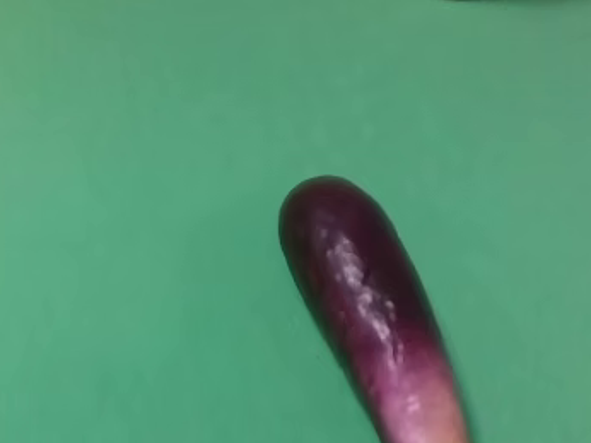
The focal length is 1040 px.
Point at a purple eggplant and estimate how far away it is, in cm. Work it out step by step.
Location: (356, 276)
Edges: (362, 402), (448, 360)
Size in the image = sqrt((448 - 362)^2 + (402 - 360)^2) = 96 px
Real size: about 3.0 cm
Distance = focal length * real size / size in the image = 1040 * 3.0 / 96 = 32.5 cm
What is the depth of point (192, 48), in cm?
45.7
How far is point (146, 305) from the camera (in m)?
0.377
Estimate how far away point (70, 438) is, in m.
0.346
